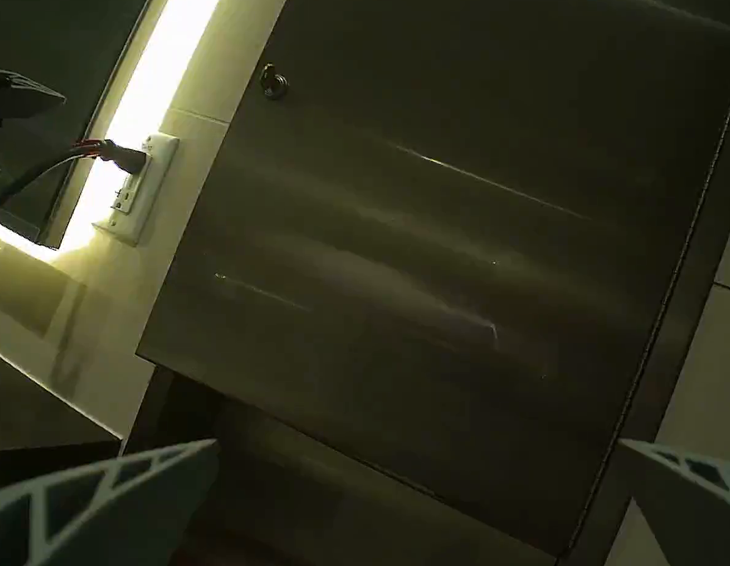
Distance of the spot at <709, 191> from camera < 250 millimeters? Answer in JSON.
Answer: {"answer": false}
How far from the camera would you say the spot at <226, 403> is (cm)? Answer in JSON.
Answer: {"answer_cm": 55.3}
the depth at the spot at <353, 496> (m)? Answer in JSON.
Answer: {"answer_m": 0.544}
